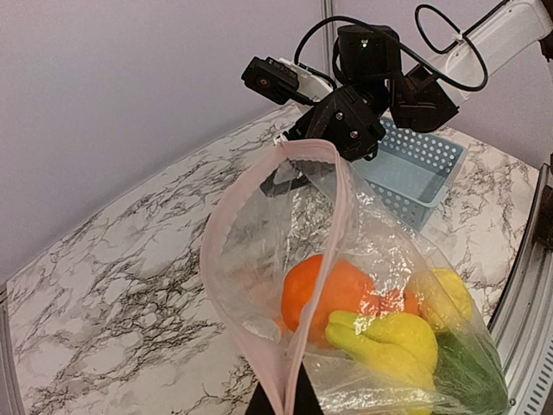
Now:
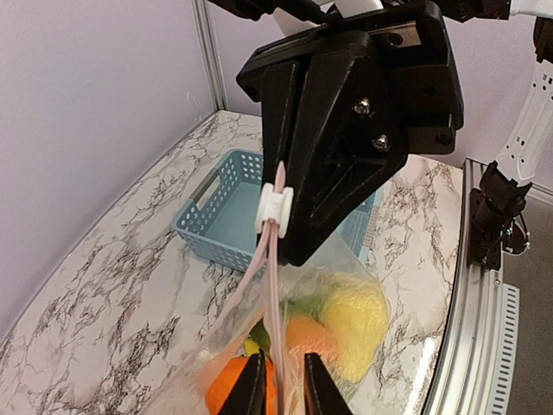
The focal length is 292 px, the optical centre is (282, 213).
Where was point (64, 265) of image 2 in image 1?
[166, 171]
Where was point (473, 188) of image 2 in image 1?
[546, 186]
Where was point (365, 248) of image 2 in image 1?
[444, 203]
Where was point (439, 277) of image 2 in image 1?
[506, 242]
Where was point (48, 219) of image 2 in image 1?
[165, 128]
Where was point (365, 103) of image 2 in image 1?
moved
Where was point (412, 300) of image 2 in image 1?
[479, 253]
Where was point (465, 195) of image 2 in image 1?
[538, 190]
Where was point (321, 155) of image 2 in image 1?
moved
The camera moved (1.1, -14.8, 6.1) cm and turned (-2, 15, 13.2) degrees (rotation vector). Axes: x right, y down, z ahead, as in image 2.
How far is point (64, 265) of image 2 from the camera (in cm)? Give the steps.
Match in image 1: (166, 171)
Lens distortion: too large to triangulate
Estimated depth ~ 49.4 cm
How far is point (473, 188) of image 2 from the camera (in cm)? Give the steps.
Match in image 1: (546, 186)
Lens distortion: too large to triangulate
Estimated depth ~ 54.5 cm
